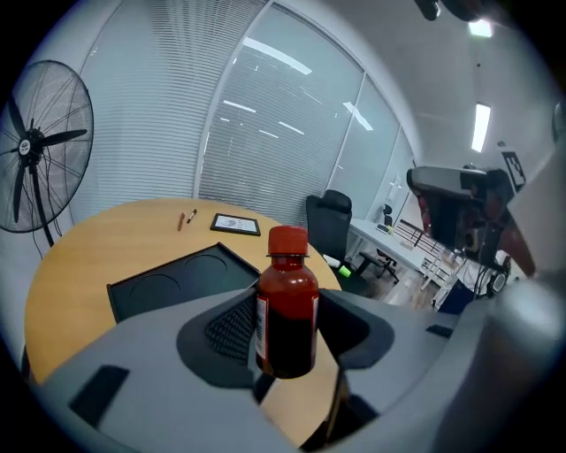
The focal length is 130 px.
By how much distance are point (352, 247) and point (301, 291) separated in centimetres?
235.6

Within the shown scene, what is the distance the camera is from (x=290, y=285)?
0.245ft

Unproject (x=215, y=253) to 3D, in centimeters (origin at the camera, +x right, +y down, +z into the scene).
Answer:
(-15.3, 6.2, 27.4)

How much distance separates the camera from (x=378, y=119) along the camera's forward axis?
3.618 feet

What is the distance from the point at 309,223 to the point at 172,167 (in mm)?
1045

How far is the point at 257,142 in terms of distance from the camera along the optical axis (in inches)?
30.92

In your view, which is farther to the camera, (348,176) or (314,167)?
(348,176)

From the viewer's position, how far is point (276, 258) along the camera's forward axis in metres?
0.086

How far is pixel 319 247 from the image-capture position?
1.122 m

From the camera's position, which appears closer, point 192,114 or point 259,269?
point 259,269

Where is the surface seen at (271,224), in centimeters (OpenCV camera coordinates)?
(-6.6, -0.7, 71.4)

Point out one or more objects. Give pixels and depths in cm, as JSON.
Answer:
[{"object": "bottle", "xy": [287, 304], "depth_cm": 7.5}, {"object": "box", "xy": [168, 284], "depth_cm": 16.6}]

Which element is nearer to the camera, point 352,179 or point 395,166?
point 352,179

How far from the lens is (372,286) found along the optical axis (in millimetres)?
1590

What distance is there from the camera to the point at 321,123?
2.931ft

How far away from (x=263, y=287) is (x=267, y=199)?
0.975m

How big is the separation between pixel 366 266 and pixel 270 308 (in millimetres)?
1168

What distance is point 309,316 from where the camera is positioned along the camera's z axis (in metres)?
0.076
